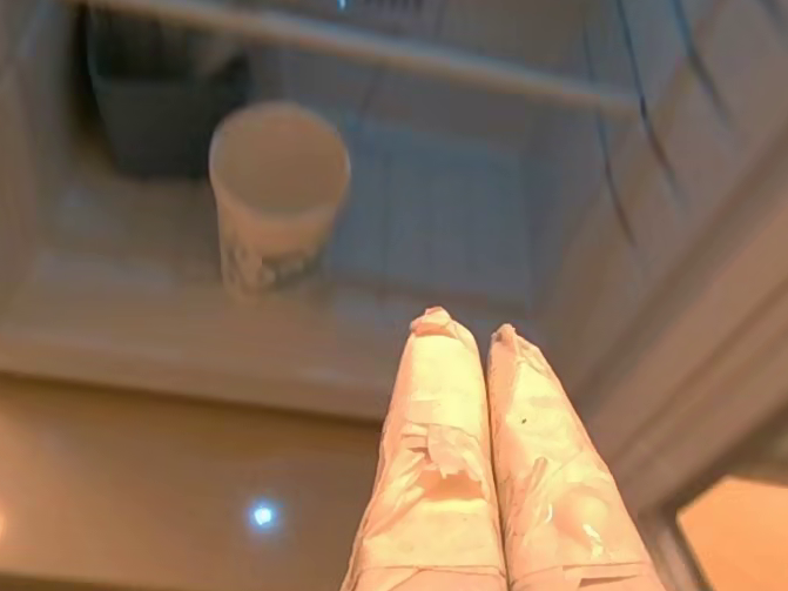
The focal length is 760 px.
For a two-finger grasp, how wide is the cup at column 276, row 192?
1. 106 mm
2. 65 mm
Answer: 2
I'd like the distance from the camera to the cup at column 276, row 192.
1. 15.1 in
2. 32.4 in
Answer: 1
